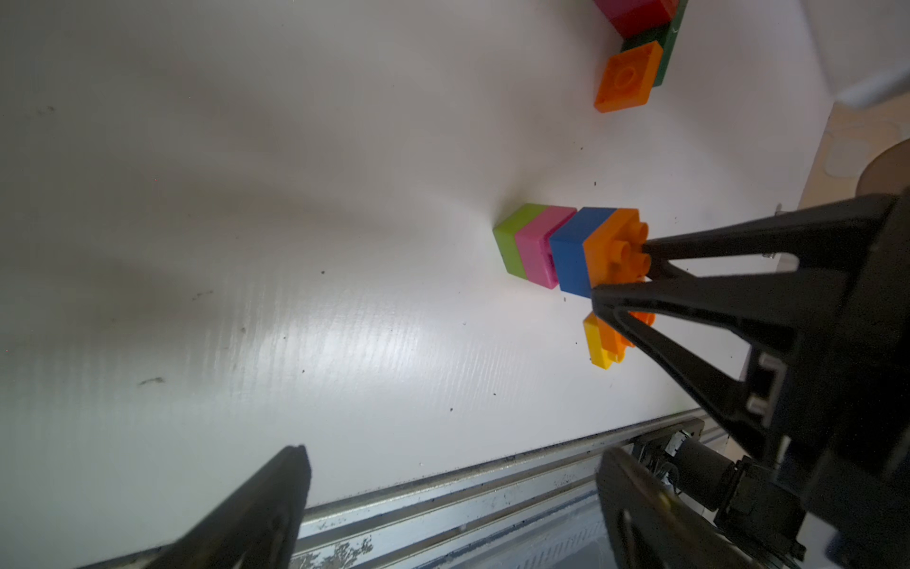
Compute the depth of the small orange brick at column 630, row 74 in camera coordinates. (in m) 0.197 m
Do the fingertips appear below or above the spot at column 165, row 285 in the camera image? below
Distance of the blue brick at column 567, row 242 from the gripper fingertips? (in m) 0.110 m
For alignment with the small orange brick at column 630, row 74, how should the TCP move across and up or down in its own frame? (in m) 0.111 m to the right, then 0.108 m up
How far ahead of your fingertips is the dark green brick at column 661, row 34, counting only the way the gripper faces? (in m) 0.176 m
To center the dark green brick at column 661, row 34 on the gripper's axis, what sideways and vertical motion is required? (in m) 0.129 m to the right, then 0.128 m up
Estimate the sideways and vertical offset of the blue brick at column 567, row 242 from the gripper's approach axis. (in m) 0.057 m to the right, then 0.034 m up
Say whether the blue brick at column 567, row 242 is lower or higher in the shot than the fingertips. higher
